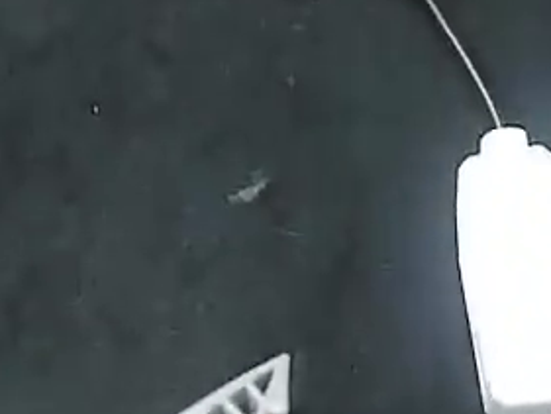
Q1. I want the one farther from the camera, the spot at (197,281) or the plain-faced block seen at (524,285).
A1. The farther one is the spot at (197,281).

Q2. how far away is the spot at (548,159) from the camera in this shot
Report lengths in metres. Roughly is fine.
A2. It's about 0.16 metres away.

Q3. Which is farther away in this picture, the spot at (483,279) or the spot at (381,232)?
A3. The spot at (381,232), I'd say.

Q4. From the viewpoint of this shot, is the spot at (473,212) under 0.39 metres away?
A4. Yes.

